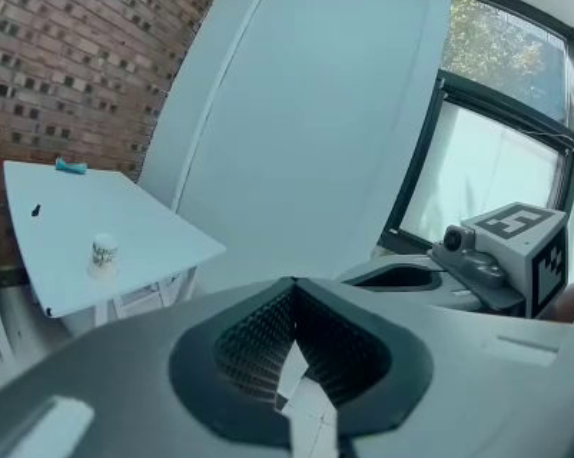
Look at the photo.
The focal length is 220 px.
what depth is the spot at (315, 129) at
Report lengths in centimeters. Close to 80.5 cm.
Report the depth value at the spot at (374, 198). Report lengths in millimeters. I'd estimate 740 mm.
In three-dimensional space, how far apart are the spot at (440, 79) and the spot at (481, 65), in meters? Roughly 0.277 m in a straight line.
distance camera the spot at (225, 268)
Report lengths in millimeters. Approximately 1057 mm.
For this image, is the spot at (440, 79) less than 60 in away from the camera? Yes
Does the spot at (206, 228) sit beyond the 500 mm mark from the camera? Yes
